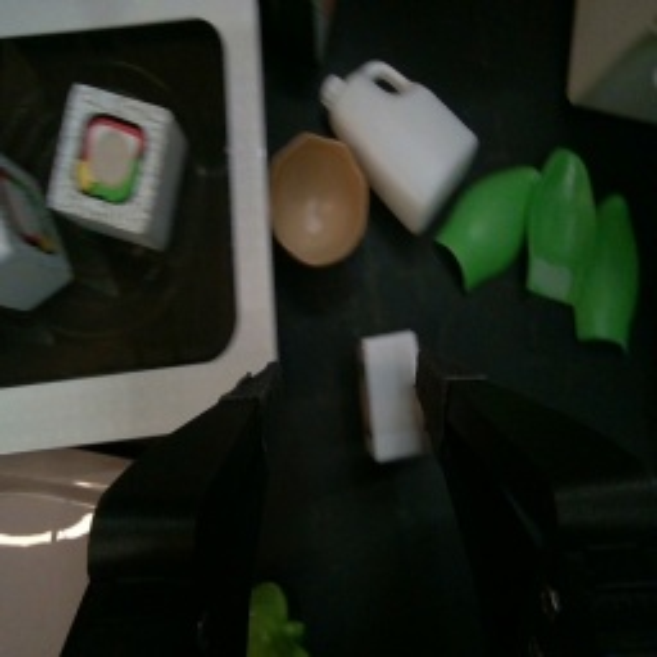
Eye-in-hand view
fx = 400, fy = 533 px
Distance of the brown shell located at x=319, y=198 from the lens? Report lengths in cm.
18.9 centimeters
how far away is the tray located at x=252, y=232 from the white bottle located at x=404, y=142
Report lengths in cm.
7.5 centimeters
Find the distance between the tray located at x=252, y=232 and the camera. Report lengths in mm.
169 millimeters
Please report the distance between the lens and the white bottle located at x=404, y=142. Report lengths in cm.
18.1 centimeters
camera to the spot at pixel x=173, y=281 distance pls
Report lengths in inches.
6.7 inches
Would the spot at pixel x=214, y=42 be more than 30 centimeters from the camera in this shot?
No
